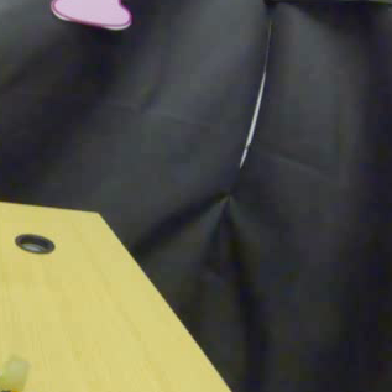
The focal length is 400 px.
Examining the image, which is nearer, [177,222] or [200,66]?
[200,66]

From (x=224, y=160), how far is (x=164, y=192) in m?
0.169

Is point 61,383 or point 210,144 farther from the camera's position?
point 210,144

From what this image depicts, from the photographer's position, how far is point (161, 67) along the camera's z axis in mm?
836

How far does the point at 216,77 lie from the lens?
887 millimetres

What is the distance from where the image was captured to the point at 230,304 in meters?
0.926

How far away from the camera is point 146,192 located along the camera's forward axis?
90.0 cm

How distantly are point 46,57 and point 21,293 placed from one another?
0.555 m

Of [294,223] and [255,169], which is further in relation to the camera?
[255,169]

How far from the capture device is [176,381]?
33.0 cm

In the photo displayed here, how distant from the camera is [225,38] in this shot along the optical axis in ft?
2.865

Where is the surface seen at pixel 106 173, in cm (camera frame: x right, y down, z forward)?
(-19.3, -5.5, 85.2)

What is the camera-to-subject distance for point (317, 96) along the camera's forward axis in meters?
0.818

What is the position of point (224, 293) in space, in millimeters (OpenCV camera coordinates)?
(81, 260, 942)

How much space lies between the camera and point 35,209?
0.650 metres

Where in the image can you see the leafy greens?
(3, 376)

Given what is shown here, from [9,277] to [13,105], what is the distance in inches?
17.80

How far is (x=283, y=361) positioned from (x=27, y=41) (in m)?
0.915
